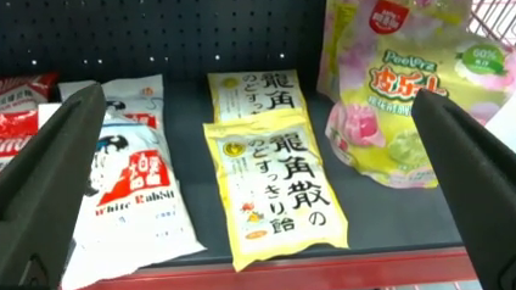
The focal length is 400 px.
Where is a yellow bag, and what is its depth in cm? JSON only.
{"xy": [282, 208], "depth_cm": 37.0}
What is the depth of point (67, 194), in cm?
9.9
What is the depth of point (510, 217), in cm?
8.3
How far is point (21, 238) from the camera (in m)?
0.07
